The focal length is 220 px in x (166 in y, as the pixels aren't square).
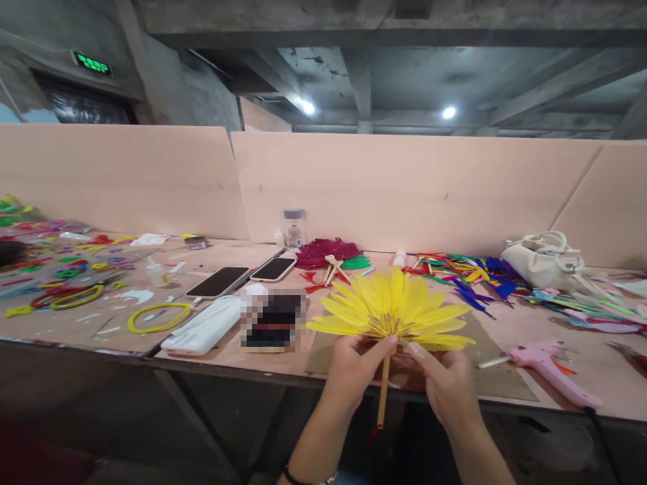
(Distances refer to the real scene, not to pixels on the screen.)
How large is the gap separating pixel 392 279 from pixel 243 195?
70.0 cm

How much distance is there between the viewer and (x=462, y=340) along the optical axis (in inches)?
9.71

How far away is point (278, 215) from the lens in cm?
81.5

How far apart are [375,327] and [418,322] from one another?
59mm

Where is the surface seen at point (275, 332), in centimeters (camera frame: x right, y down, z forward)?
(-8.0, 20.6, 38.2)

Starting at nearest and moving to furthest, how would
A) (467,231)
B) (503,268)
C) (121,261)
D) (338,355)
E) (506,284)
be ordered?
1. (338,355)
2. (506,284)
3. (503,268)
4. (467,231)
5. (121,261)

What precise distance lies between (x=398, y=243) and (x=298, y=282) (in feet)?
1.344

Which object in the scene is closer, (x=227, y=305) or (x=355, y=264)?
(x=227, y=305)

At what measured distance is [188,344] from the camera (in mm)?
359

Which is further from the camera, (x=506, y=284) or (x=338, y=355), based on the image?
(x=506, y=284)

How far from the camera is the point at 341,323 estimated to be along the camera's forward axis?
29.5cm

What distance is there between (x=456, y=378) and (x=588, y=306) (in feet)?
1.667

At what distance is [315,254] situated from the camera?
0.722 m

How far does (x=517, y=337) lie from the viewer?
0.357 meters

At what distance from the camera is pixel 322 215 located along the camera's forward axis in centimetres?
77.3

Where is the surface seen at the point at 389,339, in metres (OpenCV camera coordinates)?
(0.087, 0.168, 0.270)

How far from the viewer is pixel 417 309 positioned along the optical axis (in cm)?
27.5

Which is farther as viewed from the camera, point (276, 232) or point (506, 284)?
point (276, 232)

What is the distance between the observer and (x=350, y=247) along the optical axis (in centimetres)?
74.2

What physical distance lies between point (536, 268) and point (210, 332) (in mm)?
785

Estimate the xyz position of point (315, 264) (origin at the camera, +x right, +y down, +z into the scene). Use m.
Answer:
(-0.021, 0.093, 0.681)

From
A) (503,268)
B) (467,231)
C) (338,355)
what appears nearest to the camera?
(338,355)

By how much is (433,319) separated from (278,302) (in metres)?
0.322
